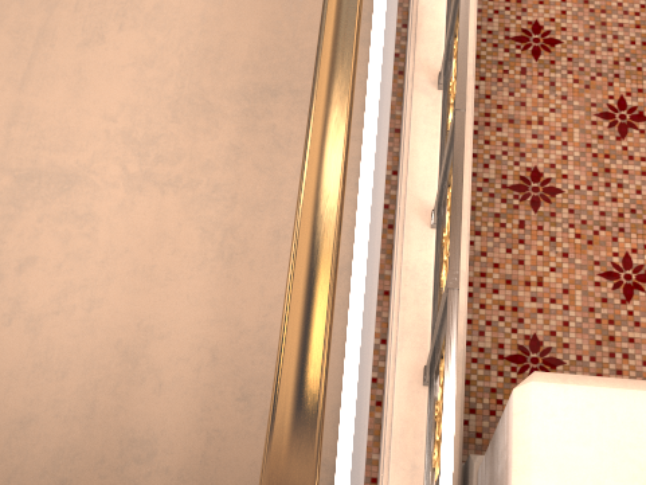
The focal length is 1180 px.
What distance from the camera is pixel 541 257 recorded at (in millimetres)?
3347

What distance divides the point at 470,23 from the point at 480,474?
1353 mm

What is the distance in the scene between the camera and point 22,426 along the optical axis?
620 cm

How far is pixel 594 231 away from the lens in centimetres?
339

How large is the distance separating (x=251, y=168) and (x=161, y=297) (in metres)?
0.97

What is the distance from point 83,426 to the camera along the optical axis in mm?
6204

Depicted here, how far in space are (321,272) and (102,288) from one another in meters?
4.15

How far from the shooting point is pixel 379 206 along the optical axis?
409 centimetres

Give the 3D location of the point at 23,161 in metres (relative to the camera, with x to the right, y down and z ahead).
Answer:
(-1.77, -0.47, 6.98)

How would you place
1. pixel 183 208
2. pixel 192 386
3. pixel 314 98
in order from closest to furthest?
pixel 314 98 → pixel 192 386 → pixel 183 208

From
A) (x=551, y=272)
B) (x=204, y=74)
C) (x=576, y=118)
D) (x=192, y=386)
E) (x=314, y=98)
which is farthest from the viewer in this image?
(x=204, y=74)

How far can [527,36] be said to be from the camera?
146 inches

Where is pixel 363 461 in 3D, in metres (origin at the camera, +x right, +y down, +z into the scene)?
(0.11, 0.62, 3.32)

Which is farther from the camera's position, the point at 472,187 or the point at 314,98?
the point at 472,187

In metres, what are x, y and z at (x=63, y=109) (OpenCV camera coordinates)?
(-1.57, -0.80, 7.17)

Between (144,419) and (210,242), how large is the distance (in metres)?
1.11

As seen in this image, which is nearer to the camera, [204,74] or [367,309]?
[367,309]

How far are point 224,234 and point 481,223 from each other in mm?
3521

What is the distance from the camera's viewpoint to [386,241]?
3.37 m

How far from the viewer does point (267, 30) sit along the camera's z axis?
24.5 ft

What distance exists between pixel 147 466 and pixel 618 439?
421 cm

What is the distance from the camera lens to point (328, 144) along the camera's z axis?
2.93 meters

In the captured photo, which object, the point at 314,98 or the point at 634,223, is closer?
the point at 314,98
